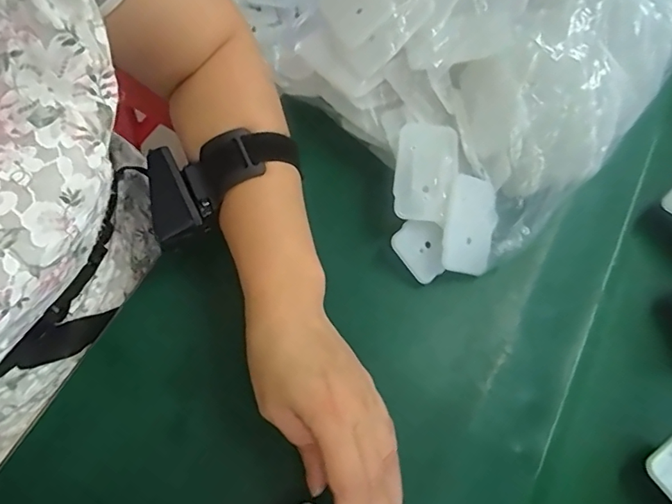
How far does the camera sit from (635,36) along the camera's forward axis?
32.7cm

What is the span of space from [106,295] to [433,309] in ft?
0.747

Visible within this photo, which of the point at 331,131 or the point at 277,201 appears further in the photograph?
the point at 331,131

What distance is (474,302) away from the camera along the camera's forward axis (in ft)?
1.154

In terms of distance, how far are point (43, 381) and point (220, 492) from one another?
13.2 centimetres

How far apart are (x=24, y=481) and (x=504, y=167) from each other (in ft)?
1.240

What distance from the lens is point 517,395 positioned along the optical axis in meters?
0.329

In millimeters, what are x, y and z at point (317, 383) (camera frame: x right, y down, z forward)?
(-10, 70, 256)

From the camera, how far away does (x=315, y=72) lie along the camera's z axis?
359 millimetres

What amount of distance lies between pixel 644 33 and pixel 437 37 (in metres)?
0.146

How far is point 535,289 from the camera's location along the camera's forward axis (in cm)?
36.1

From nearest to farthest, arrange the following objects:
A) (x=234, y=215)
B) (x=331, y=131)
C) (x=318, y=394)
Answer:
(x=318, y=394), (x=234, y=215), (x=331, y=131)

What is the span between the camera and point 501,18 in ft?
1.046

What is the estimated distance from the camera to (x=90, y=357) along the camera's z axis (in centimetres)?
32.4

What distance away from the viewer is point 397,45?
1.089ft

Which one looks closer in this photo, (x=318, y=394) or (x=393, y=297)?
(x=318, y=394)

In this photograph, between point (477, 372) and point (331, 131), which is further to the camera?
point (331, 131)

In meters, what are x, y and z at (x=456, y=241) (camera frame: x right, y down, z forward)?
(0.086, -0.008, 0.341)

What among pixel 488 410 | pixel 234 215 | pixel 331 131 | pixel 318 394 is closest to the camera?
pixel 318 394

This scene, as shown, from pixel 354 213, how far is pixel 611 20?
20.9 cm

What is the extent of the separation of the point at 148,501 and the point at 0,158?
0.223m

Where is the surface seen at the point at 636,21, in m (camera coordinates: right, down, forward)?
(0.200, -0.154, 0.321)

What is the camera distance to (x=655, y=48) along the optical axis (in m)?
0.343
